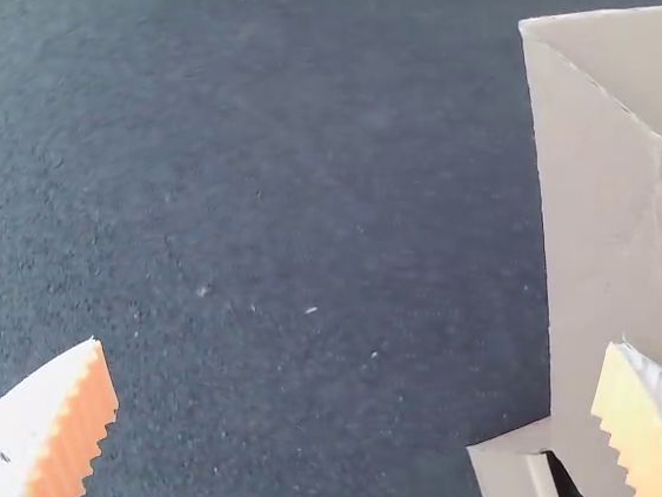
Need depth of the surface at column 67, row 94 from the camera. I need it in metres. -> 0.309 metres.
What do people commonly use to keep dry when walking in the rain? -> An umbrella or a raincoat.
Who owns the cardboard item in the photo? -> The photo can't tell me who owns it.
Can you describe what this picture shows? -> A dark, blue-grey surface with a few pale specks is seen from above, with pale cardboard along the right side and two ridged, orange-tinted gripper fingers at the lower corners.
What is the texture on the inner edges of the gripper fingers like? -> They have a row of jagged, tooth-like ridges.
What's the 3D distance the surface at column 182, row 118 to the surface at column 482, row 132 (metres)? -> 0.148 metres.
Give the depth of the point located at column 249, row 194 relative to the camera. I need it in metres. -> 0.296 metres.
